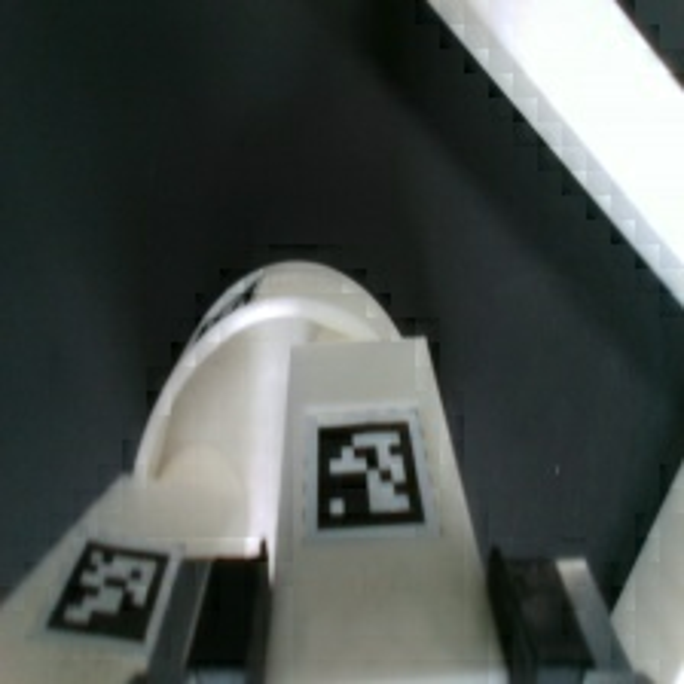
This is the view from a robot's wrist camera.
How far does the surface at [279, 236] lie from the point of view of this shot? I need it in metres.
0.158 metres.
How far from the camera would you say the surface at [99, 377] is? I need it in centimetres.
16.4 centimetres.
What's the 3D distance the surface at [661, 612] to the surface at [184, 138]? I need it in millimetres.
184 millimetres.
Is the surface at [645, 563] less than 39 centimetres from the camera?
Yep.
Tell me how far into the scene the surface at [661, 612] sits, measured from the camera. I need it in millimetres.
168 millimetres.
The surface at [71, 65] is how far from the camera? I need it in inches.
5.9 inches.
